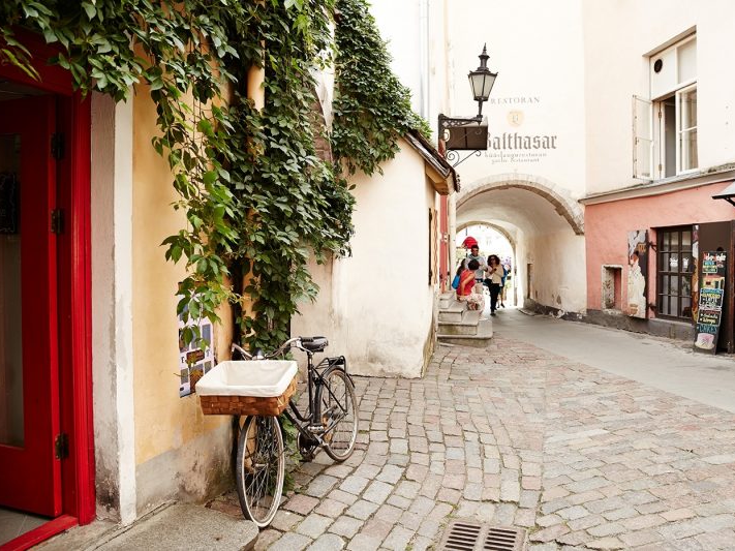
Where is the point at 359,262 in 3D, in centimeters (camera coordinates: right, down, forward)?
(-11, -19, 748)

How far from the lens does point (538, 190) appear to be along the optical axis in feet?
49.4

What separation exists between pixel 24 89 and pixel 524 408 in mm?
5331

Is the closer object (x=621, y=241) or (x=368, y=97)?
(x=368, y=97)

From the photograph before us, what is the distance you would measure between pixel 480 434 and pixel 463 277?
7329 millimetres

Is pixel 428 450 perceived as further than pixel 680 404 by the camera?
No

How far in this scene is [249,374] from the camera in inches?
136

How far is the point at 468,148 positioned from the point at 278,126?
677 cm

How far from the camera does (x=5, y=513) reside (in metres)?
3.09

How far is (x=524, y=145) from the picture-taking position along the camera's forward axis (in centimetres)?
1517

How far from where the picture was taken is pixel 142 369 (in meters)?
3.02

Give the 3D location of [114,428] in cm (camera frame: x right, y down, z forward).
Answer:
(-133, 80, 289)

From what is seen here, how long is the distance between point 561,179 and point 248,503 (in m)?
13.7

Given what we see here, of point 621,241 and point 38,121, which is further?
point 621,241

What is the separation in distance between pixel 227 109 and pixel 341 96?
11.5 ft

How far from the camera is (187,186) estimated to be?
3.03 m

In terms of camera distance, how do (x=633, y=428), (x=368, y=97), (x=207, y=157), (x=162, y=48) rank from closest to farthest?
(x=162, y=48) < (x=207, y=157) < (x=633, y=428) < (x=368, y=97)

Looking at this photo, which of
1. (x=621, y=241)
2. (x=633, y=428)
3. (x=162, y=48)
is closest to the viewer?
(x=162, y=48)

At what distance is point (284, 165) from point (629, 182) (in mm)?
11017

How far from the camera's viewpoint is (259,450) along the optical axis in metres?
3.48

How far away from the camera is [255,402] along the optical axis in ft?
9.85

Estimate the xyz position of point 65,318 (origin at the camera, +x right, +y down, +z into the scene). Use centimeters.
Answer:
(-159, 23, 291)

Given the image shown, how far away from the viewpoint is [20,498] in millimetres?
3089
